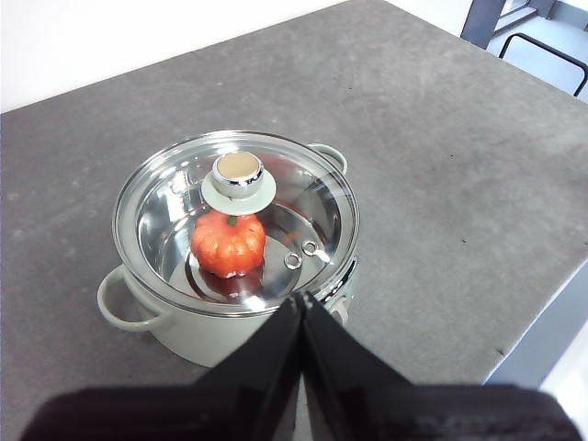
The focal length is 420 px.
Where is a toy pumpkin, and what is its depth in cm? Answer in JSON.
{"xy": [230, 245], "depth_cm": 43.3}
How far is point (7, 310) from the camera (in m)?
0.480
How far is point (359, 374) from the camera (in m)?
0.082
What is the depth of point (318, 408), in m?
0.094
